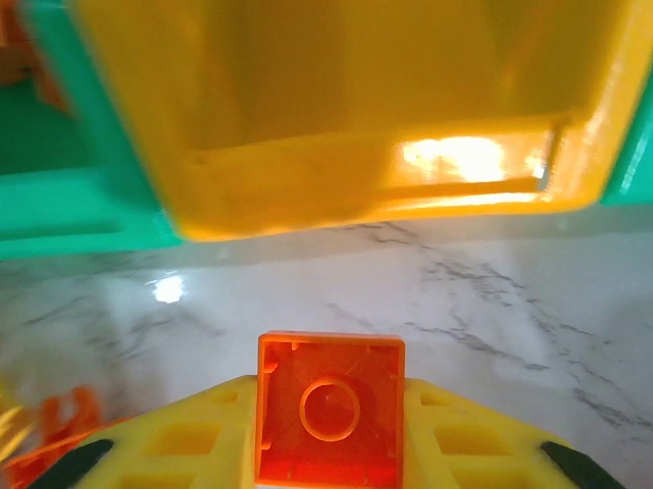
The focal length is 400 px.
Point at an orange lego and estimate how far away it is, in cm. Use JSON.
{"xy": [330, 401], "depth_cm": 8.8}
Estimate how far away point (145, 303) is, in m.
0.152
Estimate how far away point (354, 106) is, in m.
0.152
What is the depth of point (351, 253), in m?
0.146
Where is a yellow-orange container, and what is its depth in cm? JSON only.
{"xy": [280, 114], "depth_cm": 15.4}
